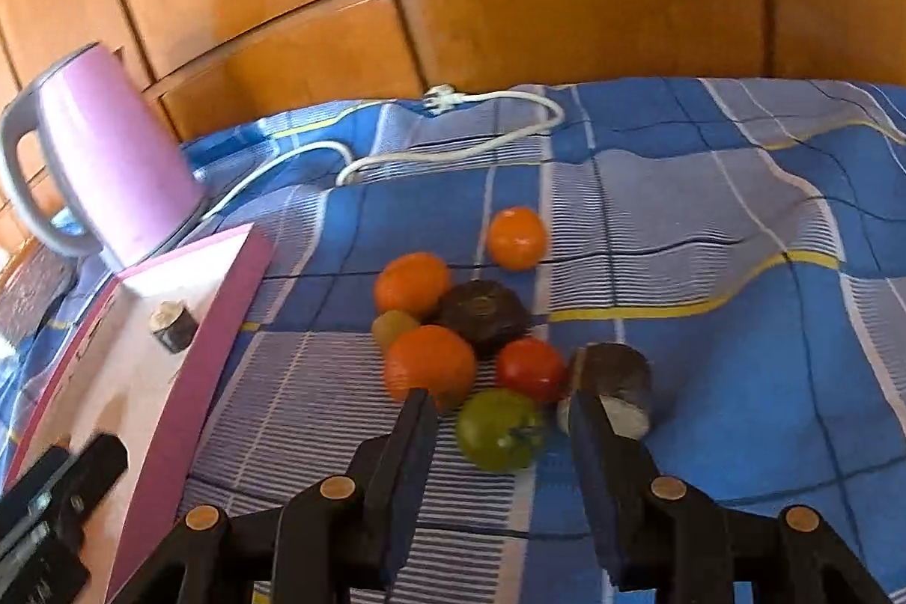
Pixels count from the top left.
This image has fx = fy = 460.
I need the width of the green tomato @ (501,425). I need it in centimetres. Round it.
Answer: 3cm
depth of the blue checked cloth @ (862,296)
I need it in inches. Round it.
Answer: 7in
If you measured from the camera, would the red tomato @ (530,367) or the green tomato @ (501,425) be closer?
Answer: The green tomato
